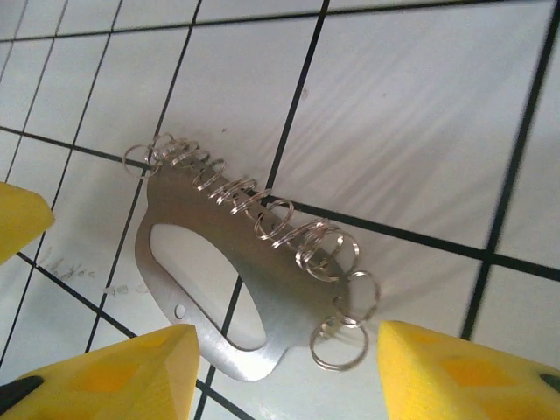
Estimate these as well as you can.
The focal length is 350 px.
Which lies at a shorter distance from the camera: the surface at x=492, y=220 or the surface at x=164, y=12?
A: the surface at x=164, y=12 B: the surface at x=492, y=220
B
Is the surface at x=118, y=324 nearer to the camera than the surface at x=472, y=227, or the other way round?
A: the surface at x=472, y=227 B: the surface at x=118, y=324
A
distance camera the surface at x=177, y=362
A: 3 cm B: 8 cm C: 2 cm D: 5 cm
B
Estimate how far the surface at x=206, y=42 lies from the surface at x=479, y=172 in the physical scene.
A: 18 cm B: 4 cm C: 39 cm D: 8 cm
A
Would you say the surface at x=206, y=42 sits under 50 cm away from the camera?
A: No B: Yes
B
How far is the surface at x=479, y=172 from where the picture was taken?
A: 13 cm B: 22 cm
A
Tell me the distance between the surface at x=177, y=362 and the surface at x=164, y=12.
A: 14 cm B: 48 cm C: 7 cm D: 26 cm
D
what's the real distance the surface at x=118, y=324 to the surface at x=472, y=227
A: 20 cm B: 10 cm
A
